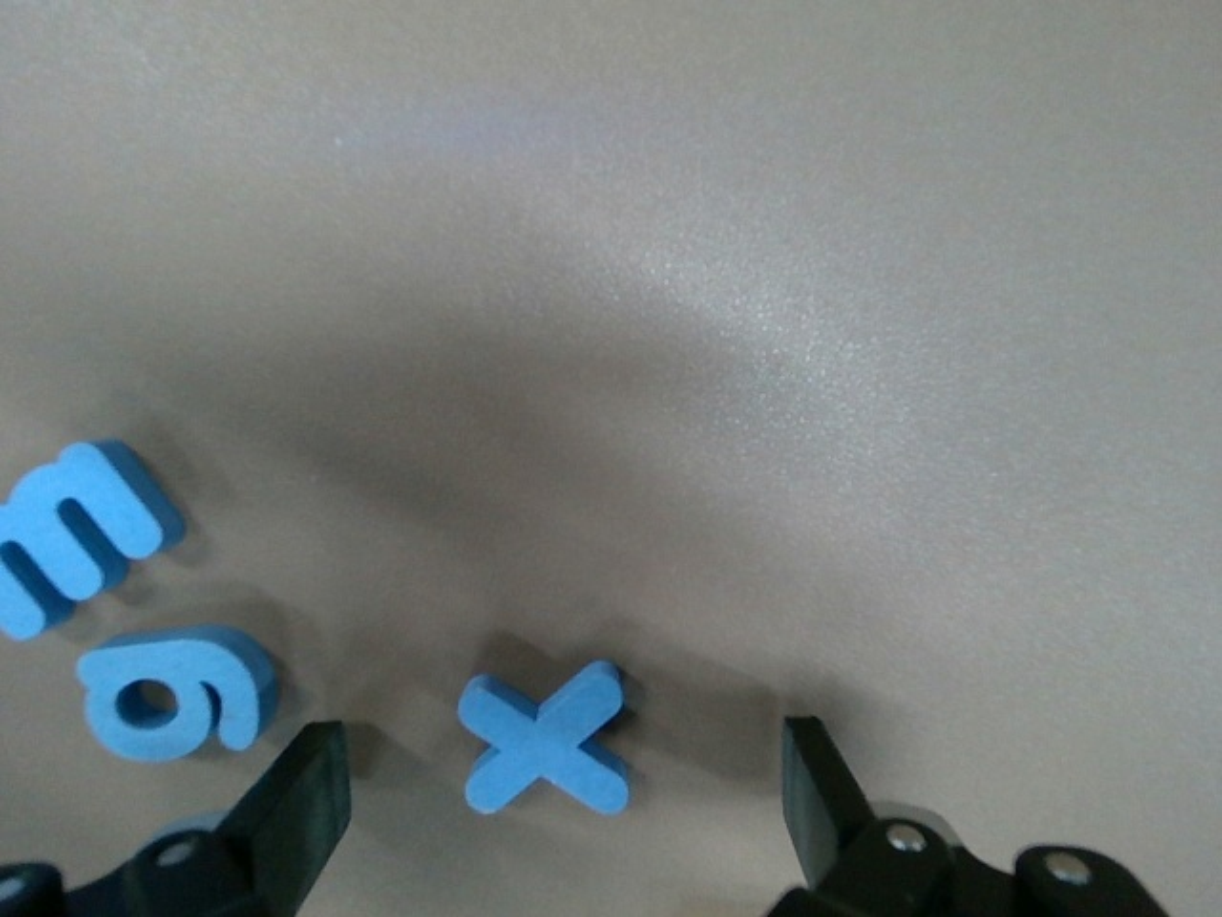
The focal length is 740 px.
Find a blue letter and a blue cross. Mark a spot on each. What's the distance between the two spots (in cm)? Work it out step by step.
Blue letter: pixel (90, 511), depth: about 13.3 cm
Blue cross: pixel (541, 740), depth: about 13.9 cm
Difference across the image: about 9.3 cm
Depth difference = 13.9 - 13.3 = 0.6 cm
Distance = sqrt(difference across the image^2 + depth difference^2) = sqrt(9.3^2 + 0.6^2) = 9.3 cm
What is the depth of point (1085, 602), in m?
0.14
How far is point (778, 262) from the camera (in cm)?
13.4
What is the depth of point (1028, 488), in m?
0.14
